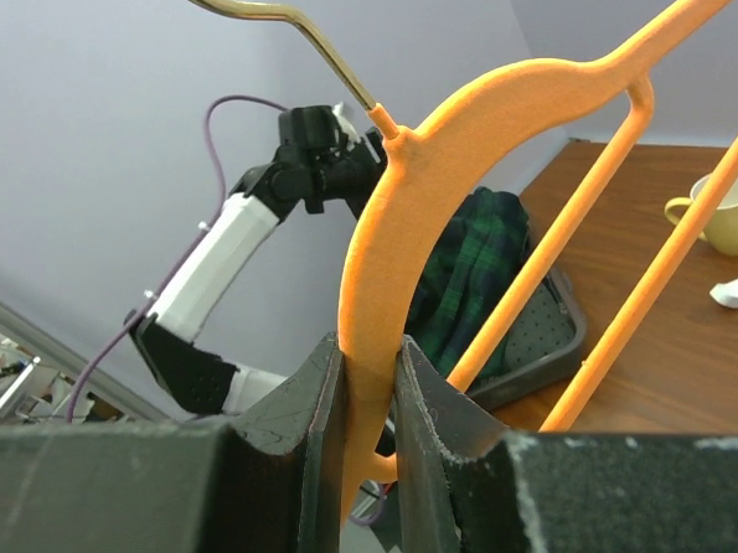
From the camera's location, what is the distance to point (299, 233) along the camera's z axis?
92.4 centimetres

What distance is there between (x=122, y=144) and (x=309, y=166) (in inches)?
13.09

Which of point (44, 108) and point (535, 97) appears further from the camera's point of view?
point (44, 108)

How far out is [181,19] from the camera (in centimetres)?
73.5

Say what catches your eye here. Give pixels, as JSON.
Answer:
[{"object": "orange hanger", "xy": [489, 97]}]

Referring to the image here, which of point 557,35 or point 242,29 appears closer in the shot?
point 242,29

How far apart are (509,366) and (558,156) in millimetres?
629

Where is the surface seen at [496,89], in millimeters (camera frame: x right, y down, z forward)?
(33, -48, 125)

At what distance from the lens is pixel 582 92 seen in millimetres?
139

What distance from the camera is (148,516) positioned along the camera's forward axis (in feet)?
0.10

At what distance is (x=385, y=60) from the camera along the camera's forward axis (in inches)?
35.35

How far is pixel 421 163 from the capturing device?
12.1 cm

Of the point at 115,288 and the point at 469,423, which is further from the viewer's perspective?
the point at 115,288

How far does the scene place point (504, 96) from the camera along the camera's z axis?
127 millimetres

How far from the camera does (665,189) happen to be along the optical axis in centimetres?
83.9

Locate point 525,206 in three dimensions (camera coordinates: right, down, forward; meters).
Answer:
(0.336, -0.151, 1.046)

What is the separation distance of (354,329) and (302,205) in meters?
0.81

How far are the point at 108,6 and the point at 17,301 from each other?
452 mm
